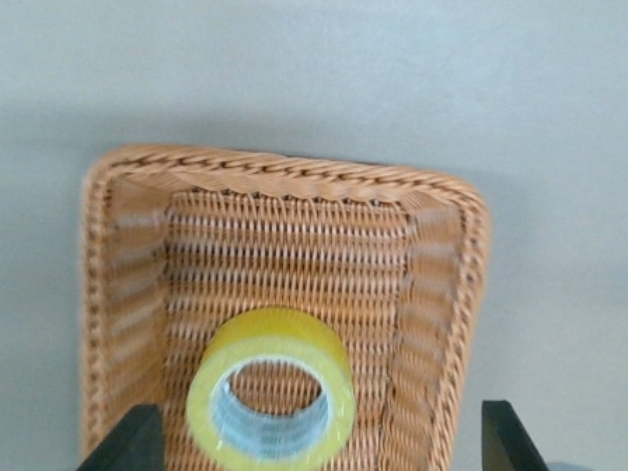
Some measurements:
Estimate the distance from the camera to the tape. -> 36.9 centimetres
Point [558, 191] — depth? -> 37.6 centimetres
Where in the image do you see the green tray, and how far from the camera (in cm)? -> I can't tell, because I don't see any green tray.
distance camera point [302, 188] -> 35.6 centimetres
